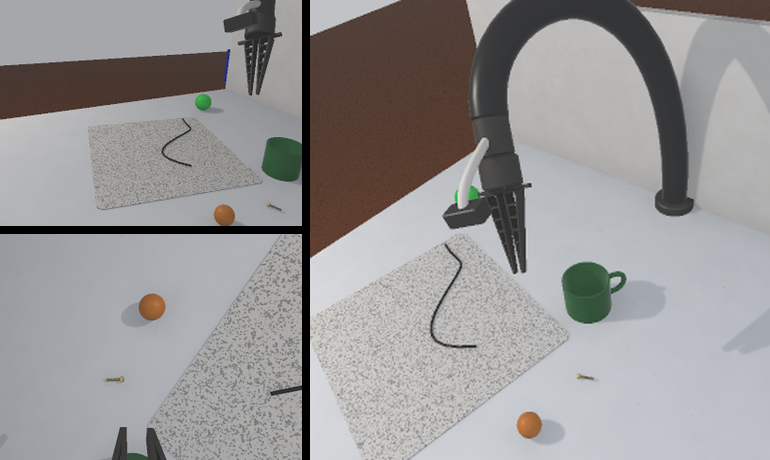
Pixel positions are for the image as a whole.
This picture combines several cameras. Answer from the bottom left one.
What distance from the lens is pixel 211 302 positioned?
355mm

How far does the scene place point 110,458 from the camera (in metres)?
0.35

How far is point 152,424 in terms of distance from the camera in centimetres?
34.7

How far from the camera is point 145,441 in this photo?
0.35 m

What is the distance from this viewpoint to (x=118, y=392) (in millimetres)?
364

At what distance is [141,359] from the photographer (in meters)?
0.36

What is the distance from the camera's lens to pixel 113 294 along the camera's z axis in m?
0.38

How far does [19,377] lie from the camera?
0.40 m
